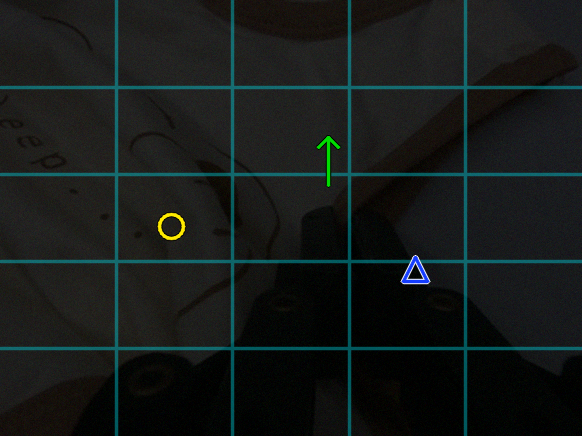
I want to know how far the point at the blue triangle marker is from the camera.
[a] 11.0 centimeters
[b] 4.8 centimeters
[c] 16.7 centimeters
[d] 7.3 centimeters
d

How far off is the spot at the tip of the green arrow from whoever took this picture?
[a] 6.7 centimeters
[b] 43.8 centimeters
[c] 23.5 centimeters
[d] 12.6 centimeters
d

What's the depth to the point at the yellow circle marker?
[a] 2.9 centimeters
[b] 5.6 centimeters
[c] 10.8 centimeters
c

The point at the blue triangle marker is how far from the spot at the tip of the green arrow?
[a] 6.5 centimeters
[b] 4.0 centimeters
a

